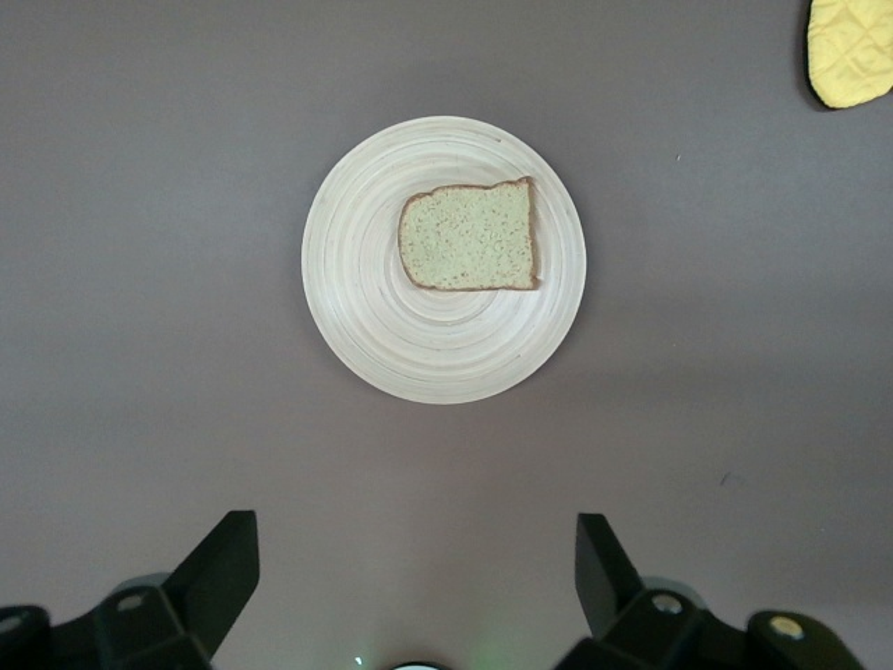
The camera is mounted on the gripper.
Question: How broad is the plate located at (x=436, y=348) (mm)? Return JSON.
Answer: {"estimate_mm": 300}

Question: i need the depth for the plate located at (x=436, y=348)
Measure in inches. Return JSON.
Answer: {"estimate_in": 24.0}

